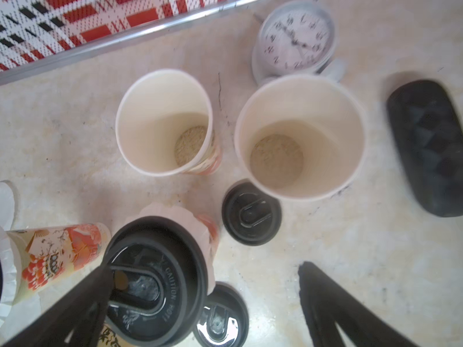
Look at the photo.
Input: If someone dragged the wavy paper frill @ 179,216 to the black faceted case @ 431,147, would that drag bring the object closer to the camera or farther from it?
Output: Farther
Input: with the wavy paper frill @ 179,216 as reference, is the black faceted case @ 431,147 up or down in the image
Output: Up
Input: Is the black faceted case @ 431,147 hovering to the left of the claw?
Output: No
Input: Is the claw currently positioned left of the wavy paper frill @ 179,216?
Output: No
